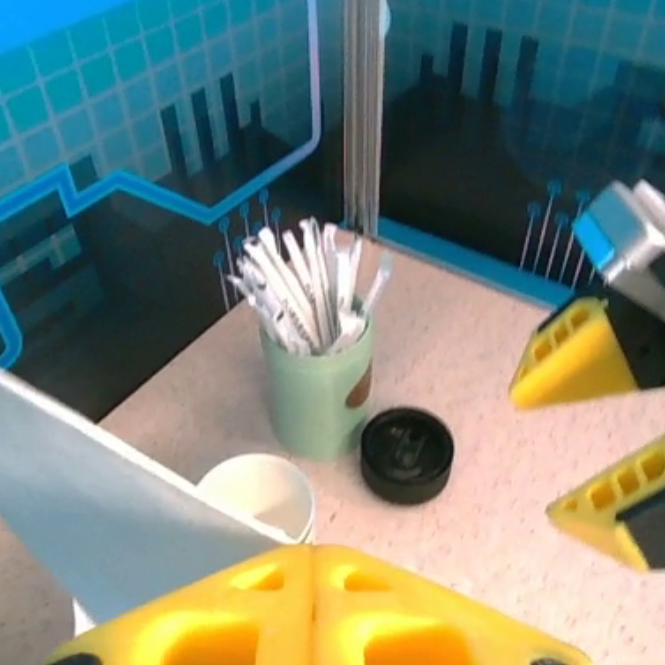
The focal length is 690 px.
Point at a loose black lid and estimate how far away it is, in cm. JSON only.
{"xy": [406, 452], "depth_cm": 67.9}
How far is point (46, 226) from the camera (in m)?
0.62
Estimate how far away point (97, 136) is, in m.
0.63
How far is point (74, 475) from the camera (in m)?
0.13
